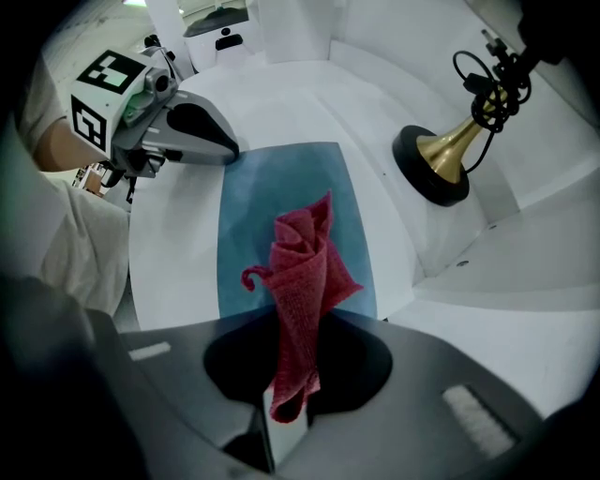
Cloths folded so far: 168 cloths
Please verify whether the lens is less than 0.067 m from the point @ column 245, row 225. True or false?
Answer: False.
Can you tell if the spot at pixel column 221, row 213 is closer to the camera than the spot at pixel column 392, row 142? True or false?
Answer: True.
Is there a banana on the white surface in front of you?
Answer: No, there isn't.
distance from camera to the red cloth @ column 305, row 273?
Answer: 0.074 m.
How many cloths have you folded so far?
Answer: I have folded 168 cloths so far.
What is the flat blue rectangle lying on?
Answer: The flat blue rectangle is lying on the white surface.
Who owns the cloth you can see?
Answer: I can't tell from the photo.
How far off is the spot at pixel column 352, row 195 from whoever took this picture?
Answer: 0.147 m.
